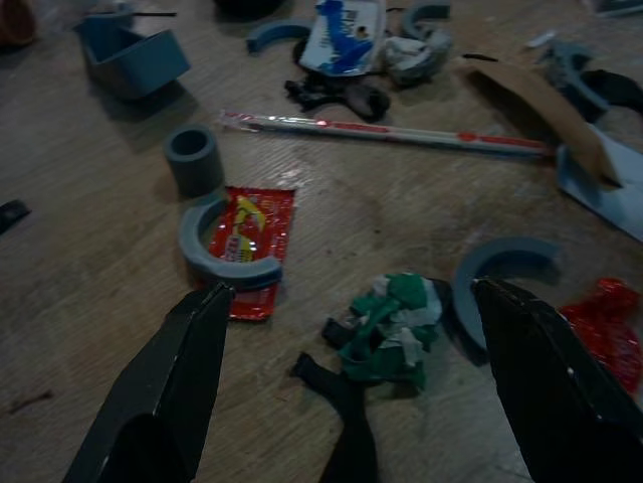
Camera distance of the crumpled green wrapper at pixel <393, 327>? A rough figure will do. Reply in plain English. It's about 16 centimeters away.
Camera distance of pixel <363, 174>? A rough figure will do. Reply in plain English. It's about 23 centimeters away.
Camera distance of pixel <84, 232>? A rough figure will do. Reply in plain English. It's about 22 centimeters away.
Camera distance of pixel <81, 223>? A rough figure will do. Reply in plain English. It's about 22 centimeters away.
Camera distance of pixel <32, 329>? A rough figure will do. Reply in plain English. It's about 19 centimeters away.
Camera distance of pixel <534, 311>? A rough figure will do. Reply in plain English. It's about 8 centimeters away.
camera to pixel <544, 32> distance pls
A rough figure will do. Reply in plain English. 31 centimeters from the camera.
